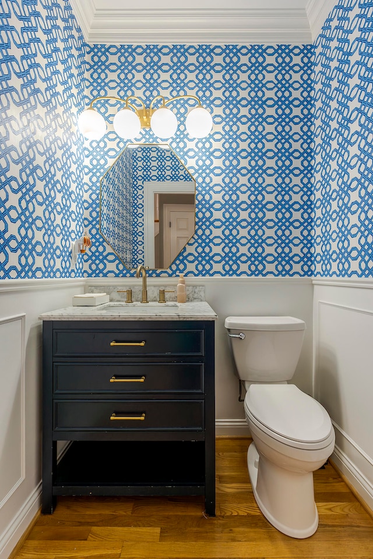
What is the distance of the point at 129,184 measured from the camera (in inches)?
81.7

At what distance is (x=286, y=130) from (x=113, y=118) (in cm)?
111

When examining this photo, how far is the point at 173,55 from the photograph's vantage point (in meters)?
2.08

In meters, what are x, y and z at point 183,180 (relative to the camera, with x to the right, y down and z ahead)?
(-0.02, -0.64, 2.07)

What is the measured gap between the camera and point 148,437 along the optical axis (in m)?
1.41

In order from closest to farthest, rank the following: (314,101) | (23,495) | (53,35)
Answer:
(23,495), (53,35), (314,101)

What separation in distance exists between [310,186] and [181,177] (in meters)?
0.84

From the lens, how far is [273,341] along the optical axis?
1762mm

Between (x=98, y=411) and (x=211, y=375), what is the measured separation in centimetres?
52

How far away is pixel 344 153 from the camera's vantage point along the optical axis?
1701 mm

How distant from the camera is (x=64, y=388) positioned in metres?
1.42

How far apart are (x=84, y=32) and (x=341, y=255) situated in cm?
206

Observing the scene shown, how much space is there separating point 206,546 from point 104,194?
1916mm

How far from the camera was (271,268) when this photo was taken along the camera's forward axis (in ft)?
6.88

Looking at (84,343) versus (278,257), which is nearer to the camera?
(84,343)

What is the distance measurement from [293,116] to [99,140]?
127cm

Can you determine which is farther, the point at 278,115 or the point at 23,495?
the point at 278,115

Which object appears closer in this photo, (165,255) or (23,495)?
(23,495)

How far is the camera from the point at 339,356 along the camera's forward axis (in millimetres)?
1772

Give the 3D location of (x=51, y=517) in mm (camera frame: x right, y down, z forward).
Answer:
(-588, 1040, 1401)

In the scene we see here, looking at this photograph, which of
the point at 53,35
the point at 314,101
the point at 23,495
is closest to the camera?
the point at 23,495

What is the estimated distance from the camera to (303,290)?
2100 mm

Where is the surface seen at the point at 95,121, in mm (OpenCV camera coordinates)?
(-542, -943, 1925)
